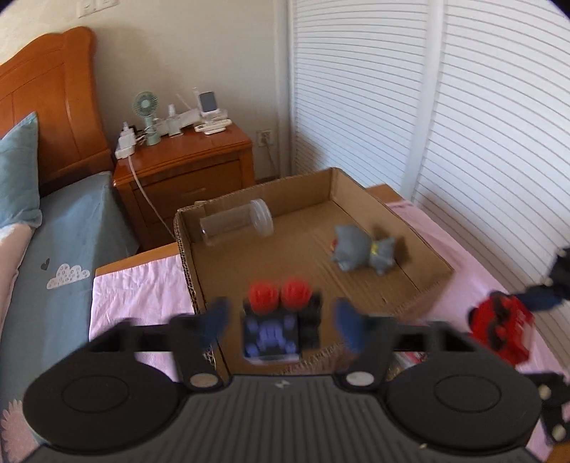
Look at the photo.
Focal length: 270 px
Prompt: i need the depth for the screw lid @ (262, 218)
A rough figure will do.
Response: About 0.34 meters from the camera.

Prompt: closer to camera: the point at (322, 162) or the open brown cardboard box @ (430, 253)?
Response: The closer one is the open brown cardboard box @ (430, 253).

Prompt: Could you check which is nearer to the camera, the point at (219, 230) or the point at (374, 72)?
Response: Pretty sure it's the point at (219, 230).

